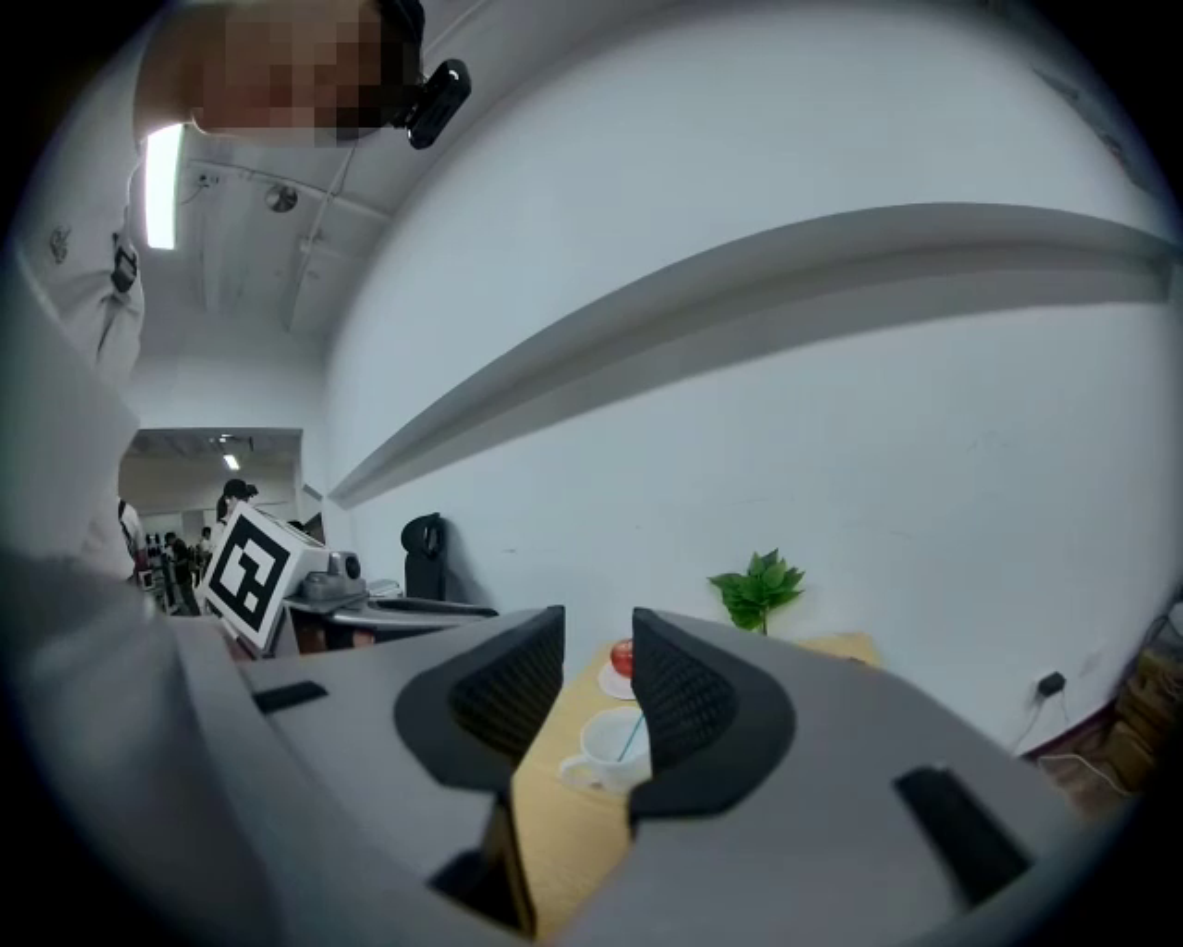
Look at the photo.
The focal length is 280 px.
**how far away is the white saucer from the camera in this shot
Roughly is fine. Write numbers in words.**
fifty centimetres

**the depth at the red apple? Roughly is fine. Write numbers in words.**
fifty centimetres

